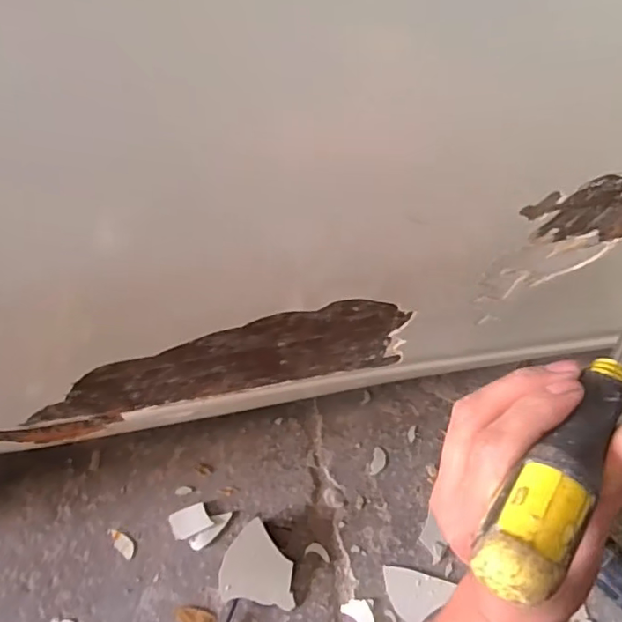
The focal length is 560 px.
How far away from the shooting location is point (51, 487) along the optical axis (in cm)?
72.5

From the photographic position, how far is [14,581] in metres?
0.668

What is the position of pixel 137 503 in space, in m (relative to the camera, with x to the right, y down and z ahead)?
(-0.229, 0.256, 0.721)

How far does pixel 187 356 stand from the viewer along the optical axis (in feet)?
1.259

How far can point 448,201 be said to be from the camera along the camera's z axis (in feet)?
2.699

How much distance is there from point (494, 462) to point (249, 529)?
1.693 feet

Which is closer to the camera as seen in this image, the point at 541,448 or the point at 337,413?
the point at 541,448

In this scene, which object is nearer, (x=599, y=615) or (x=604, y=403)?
(x=604, y=403)

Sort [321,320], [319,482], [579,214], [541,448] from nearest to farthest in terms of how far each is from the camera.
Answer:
[541,448] < [579,214] < [321,320] < [319,482]

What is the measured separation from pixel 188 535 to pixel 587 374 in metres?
0.593

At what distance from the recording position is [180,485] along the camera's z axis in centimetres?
73.5

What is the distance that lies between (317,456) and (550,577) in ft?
1.905

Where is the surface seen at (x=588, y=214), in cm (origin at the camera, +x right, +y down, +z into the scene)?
(15.0, -5.2, 30.7)

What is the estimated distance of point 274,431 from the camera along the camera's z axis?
77.8 centimetres

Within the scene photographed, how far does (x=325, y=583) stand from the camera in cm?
67.6

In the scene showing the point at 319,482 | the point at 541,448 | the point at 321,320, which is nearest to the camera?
the point at 541,448

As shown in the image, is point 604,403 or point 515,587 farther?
point 604,403

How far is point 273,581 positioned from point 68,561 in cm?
26.1

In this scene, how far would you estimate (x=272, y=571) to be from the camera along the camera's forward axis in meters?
0.665

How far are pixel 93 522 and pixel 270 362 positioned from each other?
443 millimetres

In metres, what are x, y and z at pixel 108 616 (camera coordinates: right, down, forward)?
(-0.244, 0.369, 0.653)

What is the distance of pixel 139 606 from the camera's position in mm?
659

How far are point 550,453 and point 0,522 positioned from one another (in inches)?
28.72
